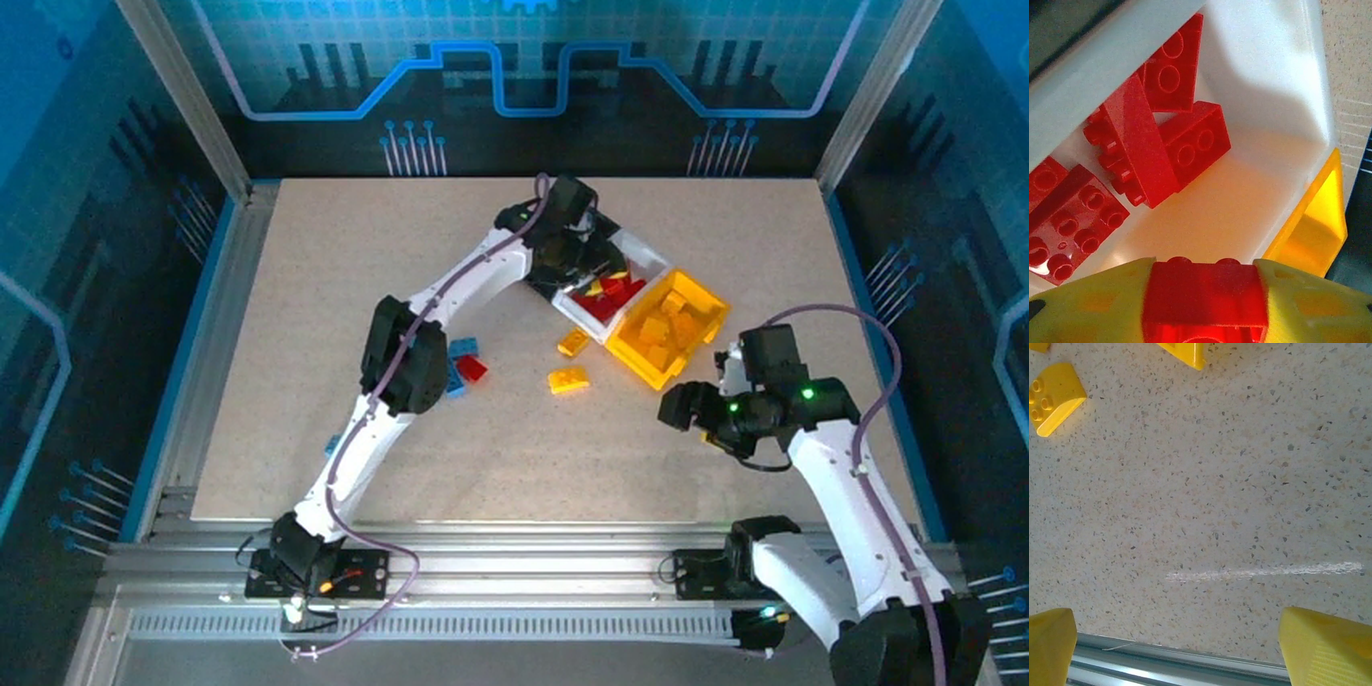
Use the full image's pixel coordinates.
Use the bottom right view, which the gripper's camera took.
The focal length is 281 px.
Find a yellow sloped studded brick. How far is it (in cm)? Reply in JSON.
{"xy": [1053, 399], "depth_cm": 22.1}
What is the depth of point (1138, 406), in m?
0.21
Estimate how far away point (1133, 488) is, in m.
0.23
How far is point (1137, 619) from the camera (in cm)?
26.6
